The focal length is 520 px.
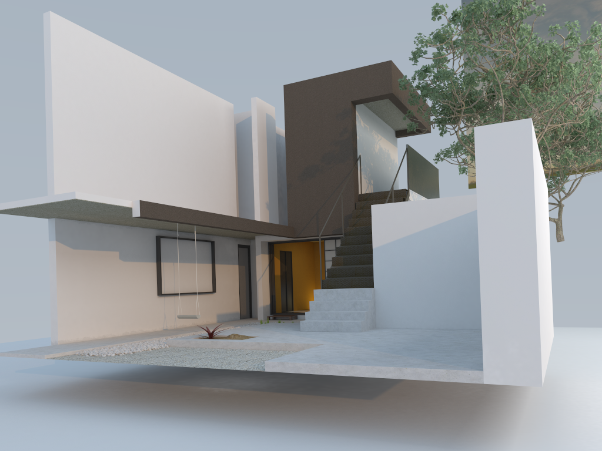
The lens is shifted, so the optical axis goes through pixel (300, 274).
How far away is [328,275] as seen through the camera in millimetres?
10305

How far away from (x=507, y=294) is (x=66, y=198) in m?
5.90

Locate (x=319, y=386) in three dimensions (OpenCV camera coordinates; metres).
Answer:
(0.29, 1.74, 8.05)

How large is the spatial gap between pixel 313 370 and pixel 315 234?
7109 mm

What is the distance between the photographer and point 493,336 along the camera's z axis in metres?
4.70

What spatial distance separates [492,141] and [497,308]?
1.51 meters

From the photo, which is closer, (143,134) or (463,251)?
(463,251)

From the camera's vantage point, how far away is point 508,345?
15.2ft

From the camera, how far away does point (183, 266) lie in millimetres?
11876

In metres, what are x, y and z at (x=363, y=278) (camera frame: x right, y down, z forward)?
(1.20, 0.07, 9.97)

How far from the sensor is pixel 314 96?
1235cm

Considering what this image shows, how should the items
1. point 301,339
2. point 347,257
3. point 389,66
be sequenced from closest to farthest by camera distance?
1. point 301,339
2. point 347,257
3. point 389,66

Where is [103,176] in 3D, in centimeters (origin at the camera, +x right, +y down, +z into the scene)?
(-378, -188, 995)

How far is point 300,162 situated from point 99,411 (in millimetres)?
7707

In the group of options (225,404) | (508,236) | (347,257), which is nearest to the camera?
(508,236)

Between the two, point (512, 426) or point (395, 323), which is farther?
point (395, 323)

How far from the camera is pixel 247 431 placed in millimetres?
5695

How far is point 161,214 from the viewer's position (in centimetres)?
850

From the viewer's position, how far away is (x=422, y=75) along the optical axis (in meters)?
10.4

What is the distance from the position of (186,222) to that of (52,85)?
131 inches

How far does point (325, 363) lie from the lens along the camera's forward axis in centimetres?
552

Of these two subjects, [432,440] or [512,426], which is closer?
[432,440]

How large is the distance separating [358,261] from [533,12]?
505cm
